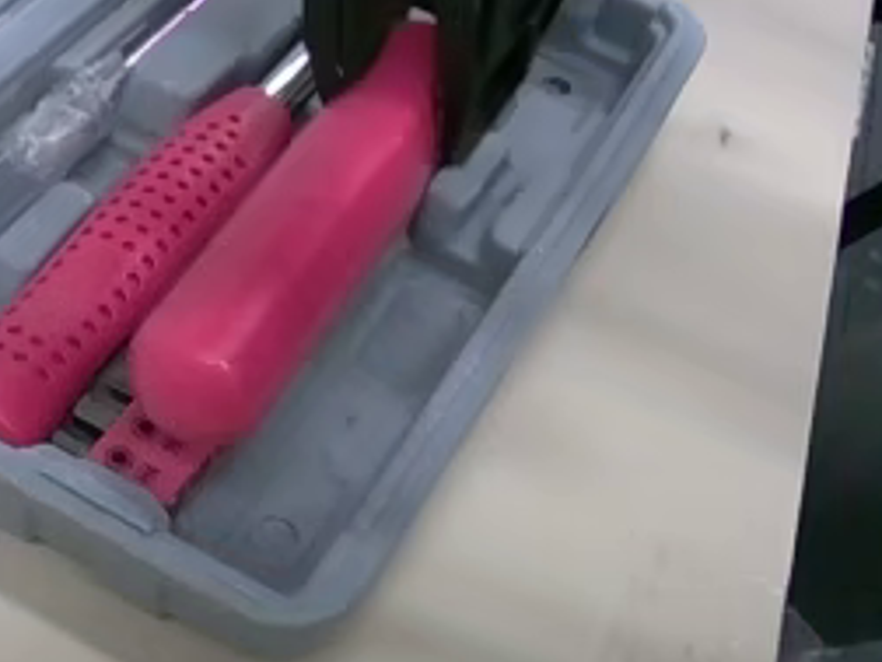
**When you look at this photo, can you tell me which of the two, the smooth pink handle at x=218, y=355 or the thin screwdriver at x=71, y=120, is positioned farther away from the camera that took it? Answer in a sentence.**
Of the smooth pink handle at x=218, y=355 and the thin screwdriver at x=71, y=120, the more distant from the viewpoint is the thin screwdriver.

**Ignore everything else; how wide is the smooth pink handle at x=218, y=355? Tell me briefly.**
The smooth pink handle at x=218, y=355 is approximately 23mm in width.

